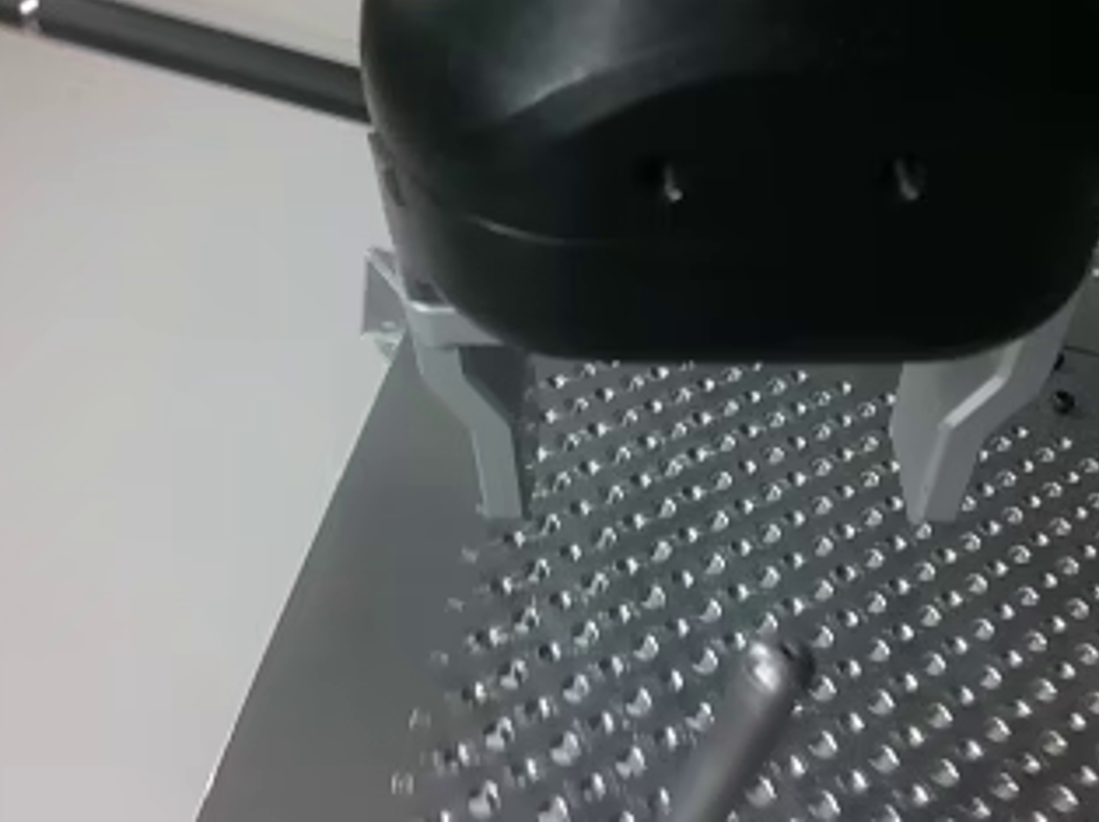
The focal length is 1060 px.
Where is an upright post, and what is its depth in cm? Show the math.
Location: (747, 708)
Edges: (714, 721), (769, 752)
Apparent size = sqrt((769 - 714)^2 + (752 - 721)^2) = 63 px
True size ≈ 1.0 cm
Depth = focal length * true size / apparent size = 1060 * 1.0 / 63 = 16.8 cm
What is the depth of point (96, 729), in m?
0.294
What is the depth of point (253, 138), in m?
0.512
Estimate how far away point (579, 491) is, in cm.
38.5
